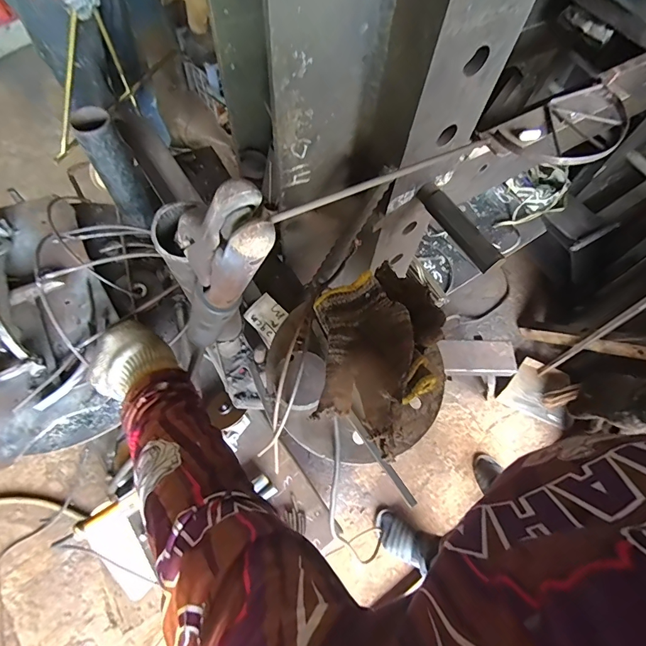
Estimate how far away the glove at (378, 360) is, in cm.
44.0
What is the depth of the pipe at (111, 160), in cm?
57.3
